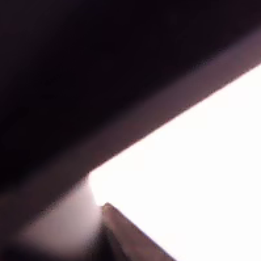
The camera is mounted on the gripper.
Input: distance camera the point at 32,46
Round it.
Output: The camera is 6 cm from the point at 32,46.
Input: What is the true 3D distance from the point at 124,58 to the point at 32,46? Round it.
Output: It comes to 1 cm.
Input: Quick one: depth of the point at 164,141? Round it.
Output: Close to 30 cm.
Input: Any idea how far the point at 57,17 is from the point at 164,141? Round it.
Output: My estimate is 24 cm.
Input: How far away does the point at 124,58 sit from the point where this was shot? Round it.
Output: Maybe 7 cm.
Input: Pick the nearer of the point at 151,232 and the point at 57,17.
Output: Pretty sure it's the point at 57,17.
